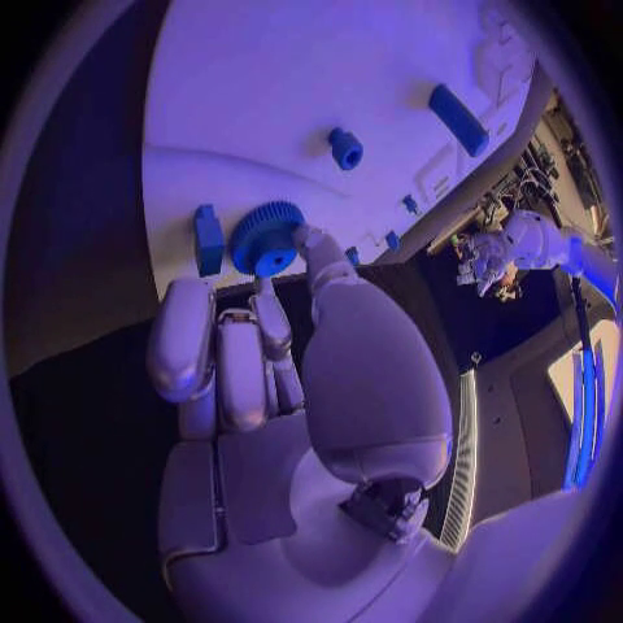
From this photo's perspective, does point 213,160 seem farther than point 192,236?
No

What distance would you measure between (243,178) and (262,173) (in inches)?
0.43

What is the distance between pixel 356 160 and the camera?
0.07 metres

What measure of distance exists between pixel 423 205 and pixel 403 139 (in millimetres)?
187

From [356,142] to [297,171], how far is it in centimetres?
3.1

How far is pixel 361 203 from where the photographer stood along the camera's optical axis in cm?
15.3

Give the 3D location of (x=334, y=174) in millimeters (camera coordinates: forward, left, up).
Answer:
(104, -18, 74)

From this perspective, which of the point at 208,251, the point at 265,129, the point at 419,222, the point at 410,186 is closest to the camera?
the point at 265,129

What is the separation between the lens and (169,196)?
6.3 cm

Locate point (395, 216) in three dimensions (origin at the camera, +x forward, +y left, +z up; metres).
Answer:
(0.218, -0.127, 0.109)

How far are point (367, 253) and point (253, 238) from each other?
24.9 centimetres

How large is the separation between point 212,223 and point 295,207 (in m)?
0.06

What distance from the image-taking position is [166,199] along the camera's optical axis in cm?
6.3

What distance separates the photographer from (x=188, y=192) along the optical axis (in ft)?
0.22

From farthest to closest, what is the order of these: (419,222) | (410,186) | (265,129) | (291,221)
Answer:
(419,222) > (410,186) > (291,221) > (265,129)

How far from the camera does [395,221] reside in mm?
234

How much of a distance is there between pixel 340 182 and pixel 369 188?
0.131 feet

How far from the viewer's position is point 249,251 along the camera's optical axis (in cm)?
11.6

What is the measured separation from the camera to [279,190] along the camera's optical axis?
0.324 ft

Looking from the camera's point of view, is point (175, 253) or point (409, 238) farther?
point (409, 238)

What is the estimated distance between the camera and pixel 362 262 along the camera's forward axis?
1.109 feet

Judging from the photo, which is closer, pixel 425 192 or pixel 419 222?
pixel 425 192

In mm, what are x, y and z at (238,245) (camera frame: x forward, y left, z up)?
(109, 46, 35)
